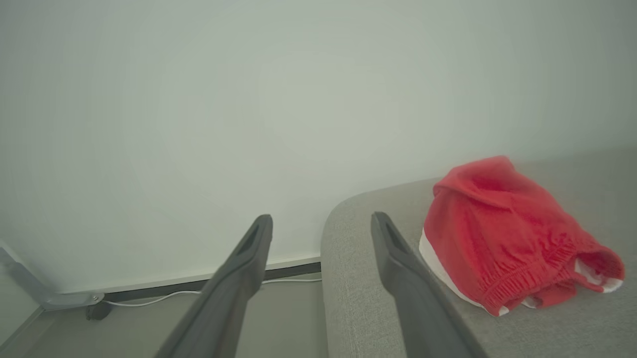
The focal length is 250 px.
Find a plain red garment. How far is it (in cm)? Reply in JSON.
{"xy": [516, 252], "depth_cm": 20.1}
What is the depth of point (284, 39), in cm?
49.2
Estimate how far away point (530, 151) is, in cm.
65.5
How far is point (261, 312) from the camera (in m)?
0.72
